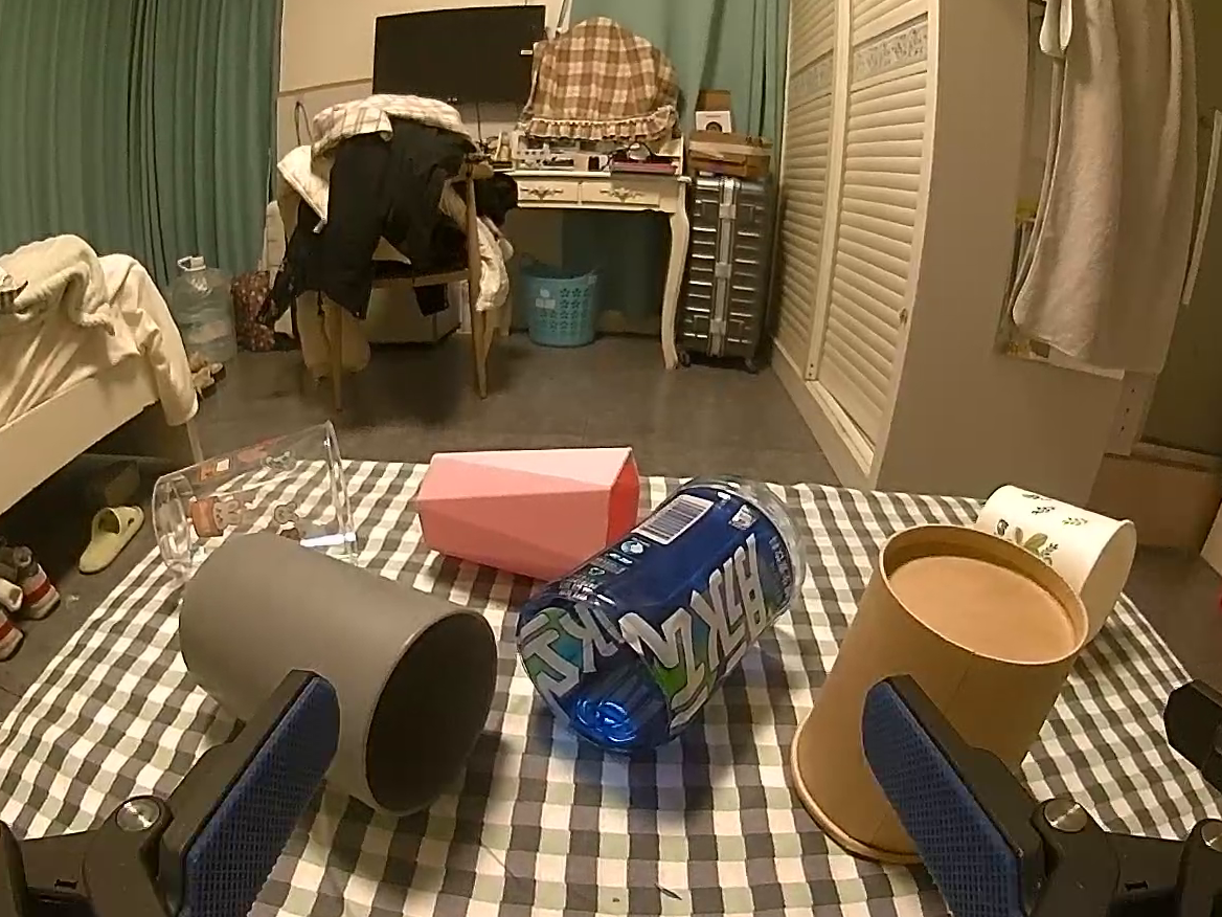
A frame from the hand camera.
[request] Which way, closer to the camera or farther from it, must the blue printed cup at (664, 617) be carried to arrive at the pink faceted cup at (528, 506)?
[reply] farther
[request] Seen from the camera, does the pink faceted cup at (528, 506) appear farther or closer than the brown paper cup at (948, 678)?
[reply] farther
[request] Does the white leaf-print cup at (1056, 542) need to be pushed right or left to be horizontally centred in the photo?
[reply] left
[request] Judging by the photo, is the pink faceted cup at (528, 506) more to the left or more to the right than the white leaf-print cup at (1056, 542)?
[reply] left
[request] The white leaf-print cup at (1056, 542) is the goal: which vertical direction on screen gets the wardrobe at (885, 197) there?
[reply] down
